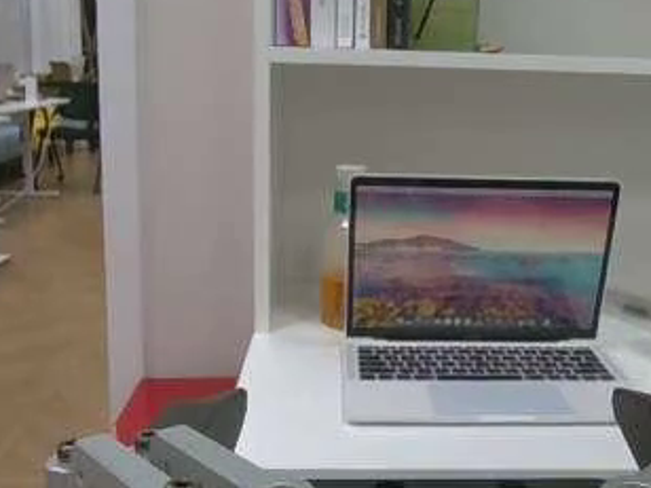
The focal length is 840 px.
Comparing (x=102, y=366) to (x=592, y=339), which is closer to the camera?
(x=592, y=339)

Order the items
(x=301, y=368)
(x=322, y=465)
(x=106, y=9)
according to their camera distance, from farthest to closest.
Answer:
(x=106, y=9) > (x=301, y=368) > (x=322, y=465)

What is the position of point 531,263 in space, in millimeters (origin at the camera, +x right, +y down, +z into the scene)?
(234, 22, 933)

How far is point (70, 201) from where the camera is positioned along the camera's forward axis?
5.783 meters

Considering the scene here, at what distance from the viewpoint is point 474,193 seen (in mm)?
897

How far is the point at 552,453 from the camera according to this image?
72.8 cm

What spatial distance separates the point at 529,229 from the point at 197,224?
54.0 cm

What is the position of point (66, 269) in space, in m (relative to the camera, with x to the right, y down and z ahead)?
(-1.250, 0.120, 4.144)

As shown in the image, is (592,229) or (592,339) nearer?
(592,229)

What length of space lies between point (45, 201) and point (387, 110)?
497.6 cm

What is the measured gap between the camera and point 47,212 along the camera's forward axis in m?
5.393

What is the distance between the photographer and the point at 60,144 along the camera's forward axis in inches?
260.31

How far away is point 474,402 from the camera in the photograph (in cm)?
81.2

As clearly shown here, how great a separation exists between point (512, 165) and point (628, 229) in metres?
0.208

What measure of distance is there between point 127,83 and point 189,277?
0.985 ft

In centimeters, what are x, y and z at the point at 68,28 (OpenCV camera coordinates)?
(-165.9, -140.2, 547.5)

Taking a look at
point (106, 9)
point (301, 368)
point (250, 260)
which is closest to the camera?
point (301, 368)

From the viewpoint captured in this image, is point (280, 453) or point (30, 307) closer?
point (280, 453)

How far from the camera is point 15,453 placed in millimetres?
2332

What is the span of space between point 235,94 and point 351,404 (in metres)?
0.568

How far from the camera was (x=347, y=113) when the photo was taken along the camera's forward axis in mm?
1202

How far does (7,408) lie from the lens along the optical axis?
260.0 cm

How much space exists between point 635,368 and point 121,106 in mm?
781
